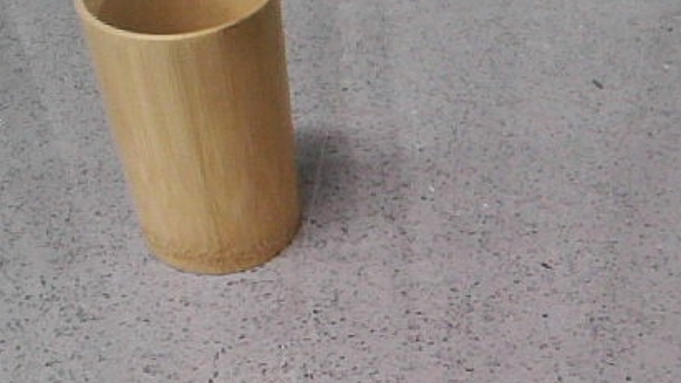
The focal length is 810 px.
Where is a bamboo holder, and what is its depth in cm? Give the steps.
Position in the image: (179, 17)
Edge pixels: (110, 116), (289, 98)
Size in pixels = √((289 − 110)² + (116 − 98)²) = 180 px
Physical size ≈ 7.6 cm
Distance from the camera = focal length × physical size ÷ size in pixels = 810 × 7.6 ÷ 180 = 34.2 cm
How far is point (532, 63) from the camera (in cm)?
54.0
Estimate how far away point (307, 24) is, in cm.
56.6
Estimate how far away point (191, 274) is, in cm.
39.4
